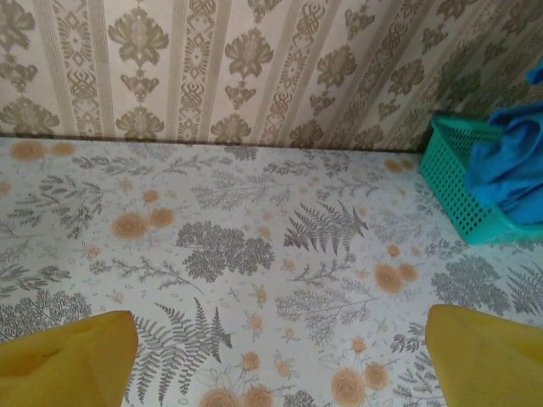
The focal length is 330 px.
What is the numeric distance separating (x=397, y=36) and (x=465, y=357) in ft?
1.715

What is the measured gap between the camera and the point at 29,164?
42.9cm

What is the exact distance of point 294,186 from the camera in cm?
54.8

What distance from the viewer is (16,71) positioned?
0.394 m

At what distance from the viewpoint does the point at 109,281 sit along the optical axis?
369 mm

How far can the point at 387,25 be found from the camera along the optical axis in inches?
18.56

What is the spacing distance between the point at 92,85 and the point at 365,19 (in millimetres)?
381

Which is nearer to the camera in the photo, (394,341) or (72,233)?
(72,233)

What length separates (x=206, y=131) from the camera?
54.0 cm

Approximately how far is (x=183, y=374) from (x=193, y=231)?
0.175 meters

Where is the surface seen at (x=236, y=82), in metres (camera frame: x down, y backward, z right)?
(-0.178, -0.483, -0.056)

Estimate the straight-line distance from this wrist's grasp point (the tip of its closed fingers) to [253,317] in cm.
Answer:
31.6

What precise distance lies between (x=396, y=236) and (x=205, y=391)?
1.219 feet

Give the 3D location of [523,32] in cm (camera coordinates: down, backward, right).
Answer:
(-28.6, -54.6, 41.6)

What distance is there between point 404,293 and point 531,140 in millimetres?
271

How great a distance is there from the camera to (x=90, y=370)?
0.073 metres

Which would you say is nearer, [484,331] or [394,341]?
[484,331]

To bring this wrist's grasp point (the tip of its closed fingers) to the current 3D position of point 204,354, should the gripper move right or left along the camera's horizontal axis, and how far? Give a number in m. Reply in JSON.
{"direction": "left", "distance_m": 0.077}

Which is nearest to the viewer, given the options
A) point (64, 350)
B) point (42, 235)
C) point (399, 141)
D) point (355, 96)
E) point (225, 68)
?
point (64, 350)

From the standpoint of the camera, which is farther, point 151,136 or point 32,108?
point 151,136

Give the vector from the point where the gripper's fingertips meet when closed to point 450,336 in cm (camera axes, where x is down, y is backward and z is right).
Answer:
(-0.2, 1.3, 4.2)

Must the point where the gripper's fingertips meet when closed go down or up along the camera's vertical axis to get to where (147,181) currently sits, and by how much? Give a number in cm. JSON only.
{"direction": "up", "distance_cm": 6.7}

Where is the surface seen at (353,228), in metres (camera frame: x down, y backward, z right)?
(0.039, -0.528, 0.126)

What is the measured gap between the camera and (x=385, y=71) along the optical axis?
53.7 cm

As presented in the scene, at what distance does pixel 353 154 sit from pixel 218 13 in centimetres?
35.9

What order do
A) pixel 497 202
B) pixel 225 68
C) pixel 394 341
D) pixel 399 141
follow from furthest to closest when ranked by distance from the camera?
1. pixel 399 141
2. pixel 497 202
3. pixel 225 68
4. pixel 394 341

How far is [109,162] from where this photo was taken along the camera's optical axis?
0.470 m
